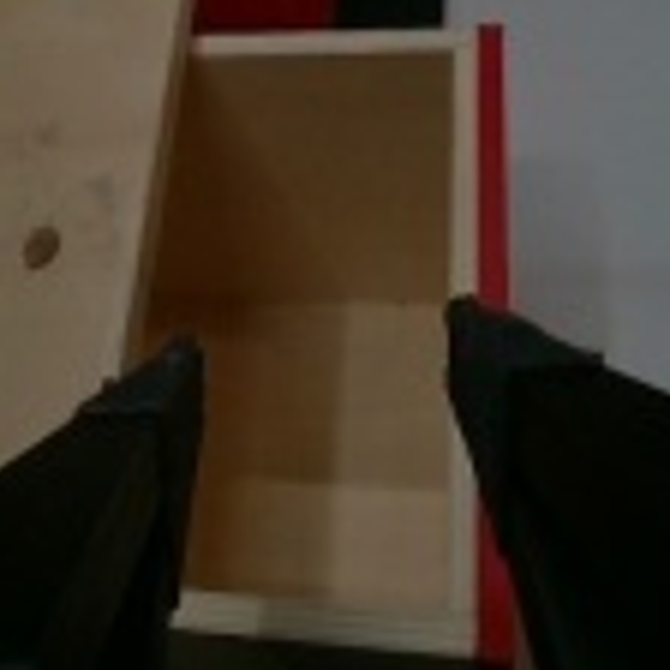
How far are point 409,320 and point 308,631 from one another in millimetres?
122

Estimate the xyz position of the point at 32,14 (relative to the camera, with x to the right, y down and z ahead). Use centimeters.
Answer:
(-7.1, -5.7, 21.2)

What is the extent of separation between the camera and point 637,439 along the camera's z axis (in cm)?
9.8

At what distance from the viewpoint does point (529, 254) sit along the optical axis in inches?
10.87

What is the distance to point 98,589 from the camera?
89mm

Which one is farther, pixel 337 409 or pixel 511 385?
pixel 337 409

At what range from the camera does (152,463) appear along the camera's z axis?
112mm

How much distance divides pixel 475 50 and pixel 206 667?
11.1cm

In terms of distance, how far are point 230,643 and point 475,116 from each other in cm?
9.5

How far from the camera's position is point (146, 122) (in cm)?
19.3

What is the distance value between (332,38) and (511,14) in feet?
0.42

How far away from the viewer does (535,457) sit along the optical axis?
113 mm

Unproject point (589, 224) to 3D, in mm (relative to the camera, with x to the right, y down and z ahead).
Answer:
(76, -25, 276)

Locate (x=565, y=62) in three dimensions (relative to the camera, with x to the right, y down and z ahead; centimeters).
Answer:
(7.6, -6.8, 30.2)

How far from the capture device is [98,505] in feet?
0.31

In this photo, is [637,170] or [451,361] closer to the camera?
[451,361]

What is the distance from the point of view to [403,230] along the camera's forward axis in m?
0.25

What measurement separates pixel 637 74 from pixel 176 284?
155mm

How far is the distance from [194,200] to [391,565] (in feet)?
0.29

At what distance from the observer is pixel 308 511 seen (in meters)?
0.25

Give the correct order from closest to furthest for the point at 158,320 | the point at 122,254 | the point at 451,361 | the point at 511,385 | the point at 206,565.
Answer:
1. the point at 511,385
2. the point at 451,361
3. the point at 122,254
4. the point at 206,565
5. the point at 158,320

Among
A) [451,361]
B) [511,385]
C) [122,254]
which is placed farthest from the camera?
[122,254]
